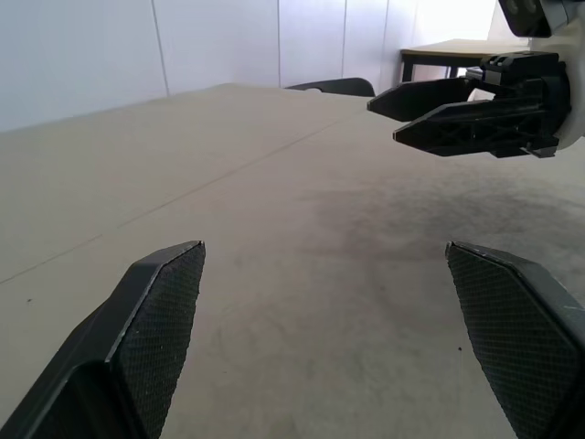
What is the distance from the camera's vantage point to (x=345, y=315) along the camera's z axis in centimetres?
20.0

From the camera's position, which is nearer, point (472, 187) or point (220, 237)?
point (220, 237)

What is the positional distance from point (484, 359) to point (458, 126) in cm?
14.5

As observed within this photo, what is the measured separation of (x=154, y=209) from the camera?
0.980 ft

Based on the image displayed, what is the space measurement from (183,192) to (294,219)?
0.366 ft

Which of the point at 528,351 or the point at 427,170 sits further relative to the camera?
the point at 427,170

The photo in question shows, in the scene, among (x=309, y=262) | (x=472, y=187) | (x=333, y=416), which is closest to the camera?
(x=333, y=416)

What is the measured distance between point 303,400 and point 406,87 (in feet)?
0.66

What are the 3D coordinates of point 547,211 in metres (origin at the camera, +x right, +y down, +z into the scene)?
(0.218, -0.010, 0.306)

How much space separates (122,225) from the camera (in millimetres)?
277

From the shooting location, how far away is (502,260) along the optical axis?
3.19 inches

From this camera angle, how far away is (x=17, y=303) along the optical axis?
203 mm

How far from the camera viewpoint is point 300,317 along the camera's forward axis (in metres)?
0.20

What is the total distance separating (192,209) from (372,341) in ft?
0.61

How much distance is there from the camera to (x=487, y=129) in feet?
0.64

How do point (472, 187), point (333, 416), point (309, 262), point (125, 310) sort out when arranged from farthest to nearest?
point (472, 187)
point (309, 262)
point (333, 416)
point (125, 310)

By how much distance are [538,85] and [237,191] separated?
0.23 meters

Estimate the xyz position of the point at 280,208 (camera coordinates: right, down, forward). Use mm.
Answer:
(-12, -12, 304)

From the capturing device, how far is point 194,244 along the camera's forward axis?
9.8 cm

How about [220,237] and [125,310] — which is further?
[220,237]

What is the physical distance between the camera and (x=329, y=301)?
0.687ft

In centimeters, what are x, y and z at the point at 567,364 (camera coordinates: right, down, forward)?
(4.6, 2.4, 6.0)

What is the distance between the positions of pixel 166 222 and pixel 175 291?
214mm
